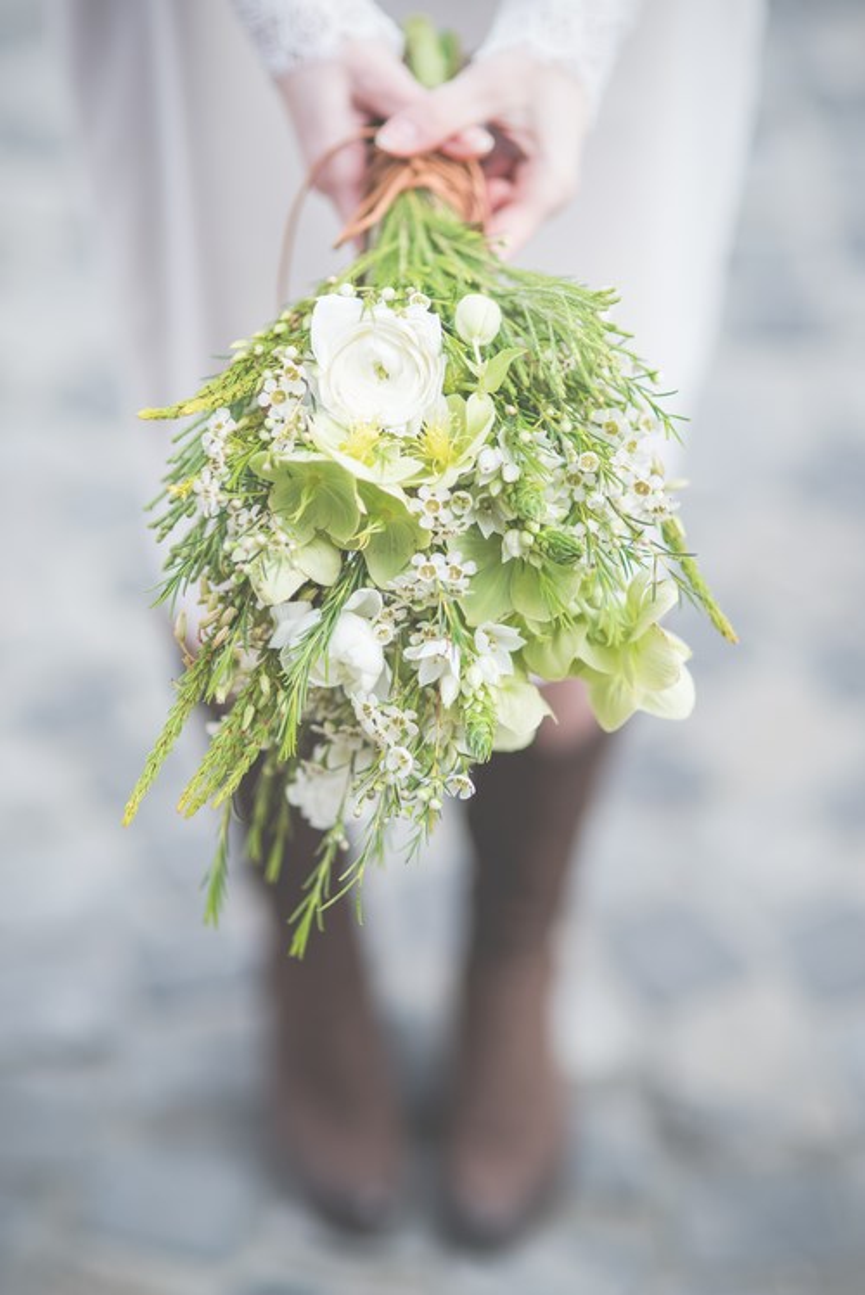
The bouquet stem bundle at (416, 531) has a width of 26.6 cm.
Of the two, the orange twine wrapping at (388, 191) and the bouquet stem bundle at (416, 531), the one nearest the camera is the bouquet stem bundle.
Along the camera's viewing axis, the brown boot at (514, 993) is 158.3 cm out.
